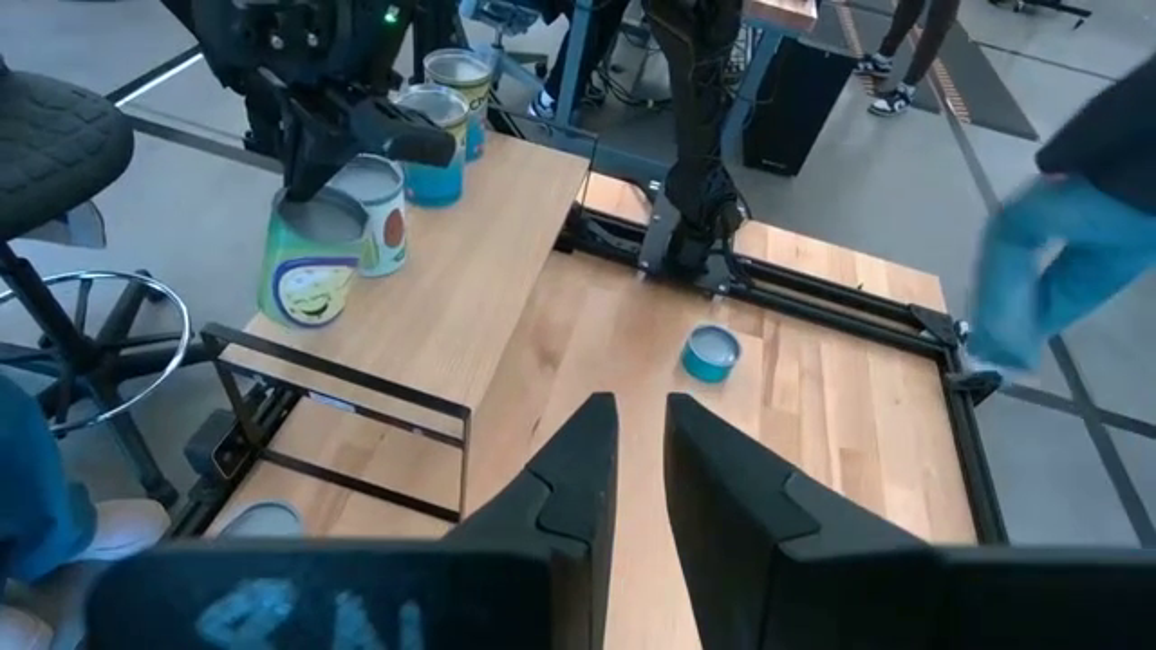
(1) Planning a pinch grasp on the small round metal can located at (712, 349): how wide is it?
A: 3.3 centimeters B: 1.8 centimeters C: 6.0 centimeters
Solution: C
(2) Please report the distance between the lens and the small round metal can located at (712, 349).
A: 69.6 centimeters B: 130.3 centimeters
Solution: A
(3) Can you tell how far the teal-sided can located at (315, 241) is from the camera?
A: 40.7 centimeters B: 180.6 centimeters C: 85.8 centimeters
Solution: A
